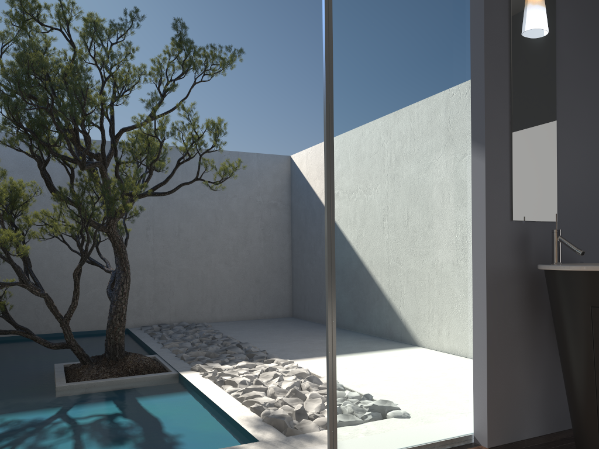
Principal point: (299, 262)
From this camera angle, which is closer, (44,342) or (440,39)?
(440,39)

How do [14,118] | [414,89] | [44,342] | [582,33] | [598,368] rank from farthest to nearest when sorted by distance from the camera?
[44,342] → [14,118] → [582,33] → [414,89] → [598,368]

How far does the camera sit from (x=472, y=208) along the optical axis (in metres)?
2.81

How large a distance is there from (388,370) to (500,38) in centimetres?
186

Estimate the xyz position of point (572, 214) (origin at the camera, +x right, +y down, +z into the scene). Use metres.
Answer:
(1.60, -0.28, 3.03)

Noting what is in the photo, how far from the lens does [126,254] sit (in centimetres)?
492

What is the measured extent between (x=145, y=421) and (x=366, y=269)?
6.26 feet

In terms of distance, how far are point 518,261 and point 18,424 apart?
3276 mm

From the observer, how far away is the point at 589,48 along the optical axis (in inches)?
122

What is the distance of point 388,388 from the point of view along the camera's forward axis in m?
2.60

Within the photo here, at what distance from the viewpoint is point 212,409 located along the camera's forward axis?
3684 millimetres

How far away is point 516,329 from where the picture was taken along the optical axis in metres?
2.84

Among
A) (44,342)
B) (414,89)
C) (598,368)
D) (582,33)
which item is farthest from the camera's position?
(44,342)

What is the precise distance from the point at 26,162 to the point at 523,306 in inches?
265

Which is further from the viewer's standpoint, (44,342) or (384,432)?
(44,342)

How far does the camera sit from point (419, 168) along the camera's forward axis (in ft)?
8.81

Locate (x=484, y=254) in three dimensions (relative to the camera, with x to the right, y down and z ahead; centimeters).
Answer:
(98, -4, 274)

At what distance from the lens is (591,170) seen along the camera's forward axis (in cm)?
310

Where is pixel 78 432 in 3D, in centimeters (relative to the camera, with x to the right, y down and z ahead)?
(-138, 106, 323)

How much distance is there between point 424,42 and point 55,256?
6.20 metres

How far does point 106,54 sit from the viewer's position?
401 cm

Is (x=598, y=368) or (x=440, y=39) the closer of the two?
(x=598, y=368)

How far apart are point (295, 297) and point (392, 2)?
6430mm
